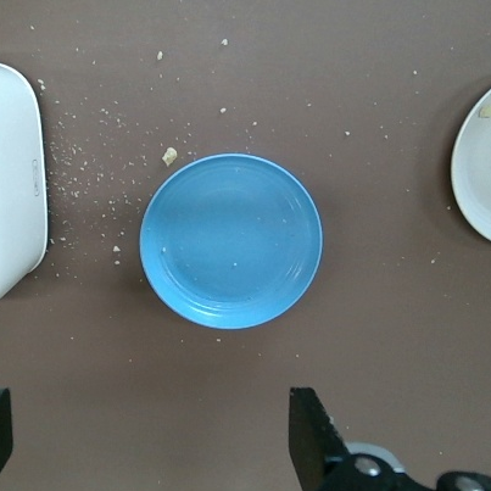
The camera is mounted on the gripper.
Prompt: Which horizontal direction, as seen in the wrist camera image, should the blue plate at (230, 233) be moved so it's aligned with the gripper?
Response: Left.

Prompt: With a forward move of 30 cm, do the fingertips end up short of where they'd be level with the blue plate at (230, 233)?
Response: Yes.

